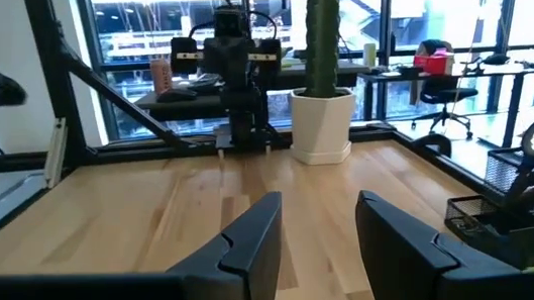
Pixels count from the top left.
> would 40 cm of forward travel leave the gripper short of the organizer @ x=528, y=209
nope
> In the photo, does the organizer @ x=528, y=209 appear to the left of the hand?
nope
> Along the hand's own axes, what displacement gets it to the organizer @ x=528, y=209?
right: 27.0 cm, down: 14.8 cm, forward: 24.4 cm
